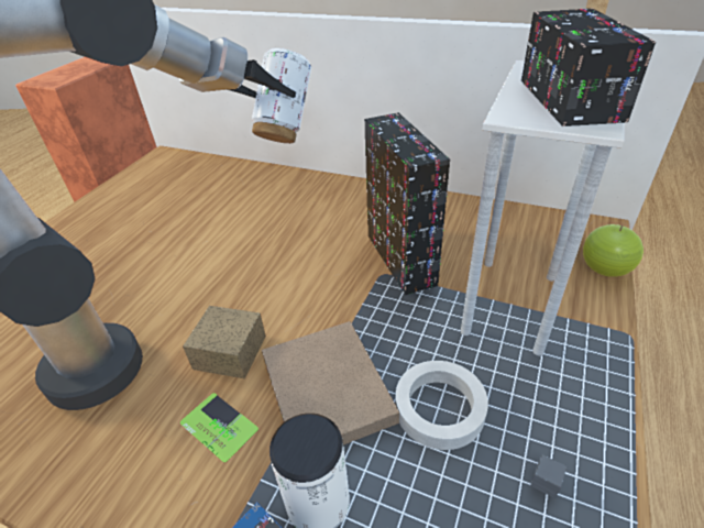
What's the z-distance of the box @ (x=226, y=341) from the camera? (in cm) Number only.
61.1

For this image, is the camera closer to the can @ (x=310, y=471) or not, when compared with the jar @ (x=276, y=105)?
yes

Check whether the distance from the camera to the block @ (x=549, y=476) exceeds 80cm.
no

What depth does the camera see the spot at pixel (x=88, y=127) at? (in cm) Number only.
131.2

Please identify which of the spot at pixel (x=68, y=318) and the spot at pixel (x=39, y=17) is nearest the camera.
spot at pixel (x=39, y=17)

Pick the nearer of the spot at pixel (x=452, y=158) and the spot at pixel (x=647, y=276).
spot at pixel (x=452, y=158)

